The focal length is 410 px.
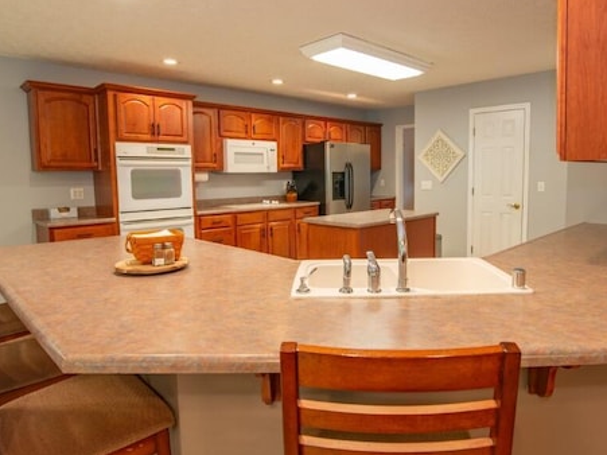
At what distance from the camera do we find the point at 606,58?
130 cm

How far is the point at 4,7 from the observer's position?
2584 mm

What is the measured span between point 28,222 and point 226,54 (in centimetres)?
240

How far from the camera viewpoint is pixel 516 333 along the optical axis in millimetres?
993

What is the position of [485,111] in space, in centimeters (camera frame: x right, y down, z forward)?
(218, -140, 472)

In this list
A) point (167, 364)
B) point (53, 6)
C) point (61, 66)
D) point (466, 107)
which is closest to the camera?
point (167, 364)

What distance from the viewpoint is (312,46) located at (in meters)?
3.20

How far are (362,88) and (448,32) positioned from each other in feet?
6.88

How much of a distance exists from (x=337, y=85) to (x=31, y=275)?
403 centimetres

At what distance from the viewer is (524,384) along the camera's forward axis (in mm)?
1145

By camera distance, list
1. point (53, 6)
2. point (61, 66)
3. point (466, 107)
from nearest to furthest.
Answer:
point (53, 6), point (61, 66), point (466, 107)

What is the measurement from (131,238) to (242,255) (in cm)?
51

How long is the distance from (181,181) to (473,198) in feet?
11.2

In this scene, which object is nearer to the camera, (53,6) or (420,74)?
(53,6)

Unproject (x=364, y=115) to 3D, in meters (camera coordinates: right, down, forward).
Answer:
(1.05, -1.94, 6.87)

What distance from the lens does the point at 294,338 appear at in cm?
101

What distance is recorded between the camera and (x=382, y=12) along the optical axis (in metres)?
2.63

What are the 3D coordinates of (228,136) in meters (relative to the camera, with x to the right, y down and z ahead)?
(-0.90, -1.10, 4.89)

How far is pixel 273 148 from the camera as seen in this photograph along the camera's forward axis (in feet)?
17.4

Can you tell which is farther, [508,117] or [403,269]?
[508,117]

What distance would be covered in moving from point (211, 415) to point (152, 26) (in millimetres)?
2777

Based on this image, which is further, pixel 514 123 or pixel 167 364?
pixel 514 123

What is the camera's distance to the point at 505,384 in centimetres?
68
